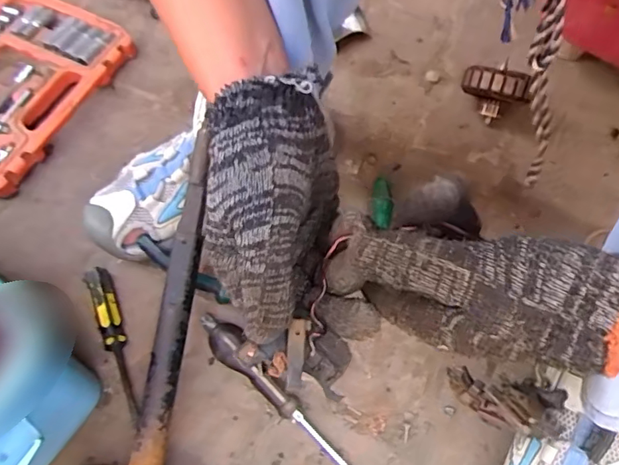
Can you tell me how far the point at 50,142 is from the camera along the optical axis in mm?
588

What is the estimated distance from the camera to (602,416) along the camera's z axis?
29.5cm

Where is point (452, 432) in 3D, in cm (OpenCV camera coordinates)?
(12.2, 17.1, 43.0)

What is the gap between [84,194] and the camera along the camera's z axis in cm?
56.7

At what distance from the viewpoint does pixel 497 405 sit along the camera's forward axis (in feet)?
1.093

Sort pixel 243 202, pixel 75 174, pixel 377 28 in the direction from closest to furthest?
pixel 243 202, pixel 75 174, pixel 377 28

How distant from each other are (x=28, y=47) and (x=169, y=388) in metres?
0.464

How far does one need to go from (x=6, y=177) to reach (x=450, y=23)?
0.554m

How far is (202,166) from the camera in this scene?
0.448 m

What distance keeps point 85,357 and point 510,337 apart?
416 millimetres

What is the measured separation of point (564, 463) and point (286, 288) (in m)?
0.256

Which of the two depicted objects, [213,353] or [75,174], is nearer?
[213,353]

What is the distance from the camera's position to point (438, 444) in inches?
16.88

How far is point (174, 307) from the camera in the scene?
428 millimetres

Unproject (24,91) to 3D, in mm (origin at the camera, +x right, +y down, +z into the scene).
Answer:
(-323, -160, 602)

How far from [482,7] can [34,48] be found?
22.06 inches

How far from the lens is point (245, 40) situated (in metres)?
0.262

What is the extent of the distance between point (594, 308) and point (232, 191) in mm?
163

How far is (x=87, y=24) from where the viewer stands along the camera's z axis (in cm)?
64.5

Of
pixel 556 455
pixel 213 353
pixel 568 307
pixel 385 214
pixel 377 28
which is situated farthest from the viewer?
pixel 377 28

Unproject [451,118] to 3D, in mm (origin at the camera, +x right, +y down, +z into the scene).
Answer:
(164, -132, 580)

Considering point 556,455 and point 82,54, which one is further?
point 82,54
